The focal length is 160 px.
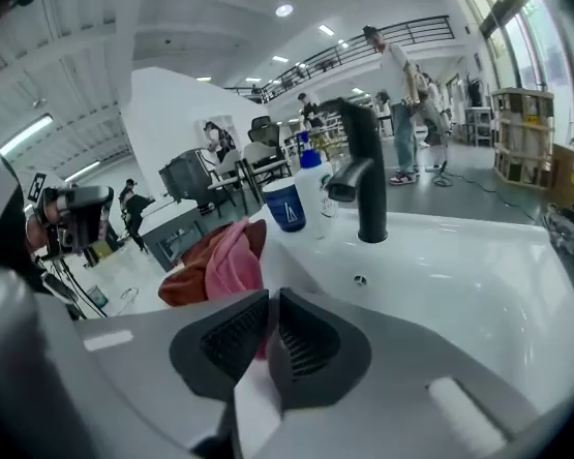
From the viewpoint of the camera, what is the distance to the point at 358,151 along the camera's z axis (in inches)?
5.99

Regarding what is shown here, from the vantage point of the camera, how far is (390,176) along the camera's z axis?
1650mm

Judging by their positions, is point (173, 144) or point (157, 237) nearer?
point (157, 237)

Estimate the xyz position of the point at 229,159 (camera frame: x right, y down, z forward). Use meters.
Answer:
(-0.790, -0.949, 1.898)

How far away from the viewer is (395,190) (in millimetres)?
1324

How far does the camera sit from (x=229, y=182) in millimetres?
1681

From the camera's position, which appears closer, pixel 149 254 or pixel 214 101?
pixel 149 254

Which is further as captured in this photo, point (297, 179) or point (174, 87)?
point (174, 87)

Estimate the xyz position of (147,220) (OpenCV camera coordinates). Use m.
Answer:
(-1.080, -0.041, 0.943)

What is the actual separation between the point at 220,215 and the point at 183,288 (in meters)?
1.989

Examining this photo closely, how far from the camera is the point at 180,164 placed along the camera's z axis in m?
1.997

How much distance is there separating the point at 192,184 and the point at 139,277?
166.3 centimetres

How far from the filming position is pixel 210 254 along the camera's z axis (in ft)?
0.852

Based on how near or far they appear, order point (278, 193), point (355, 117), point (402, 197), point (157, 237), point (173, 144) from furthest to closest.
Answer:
1. point (173, 144)
2. point (402, 197)
3. point (157, 237)
4. point (278, 193)
5. point (355, 117)

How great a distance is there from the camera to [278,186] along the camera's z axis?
0.847ft

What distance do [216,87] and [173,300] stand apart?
517.8 cm

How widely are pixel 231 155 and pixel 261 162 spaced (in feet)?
1.541

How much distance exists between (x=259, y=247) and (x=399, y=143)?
5.762 ft

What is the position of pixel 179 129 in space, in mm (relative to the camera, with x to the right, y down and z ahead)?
(-2407, -2199, 2580)

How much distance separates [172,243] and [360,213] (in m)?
1.690

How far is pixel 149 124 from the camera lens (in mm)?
2020

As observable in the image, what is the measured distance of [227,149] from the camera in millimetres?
2857

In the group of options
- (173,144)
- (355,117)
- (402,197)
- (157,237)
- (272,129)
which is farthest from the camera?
(173,144)
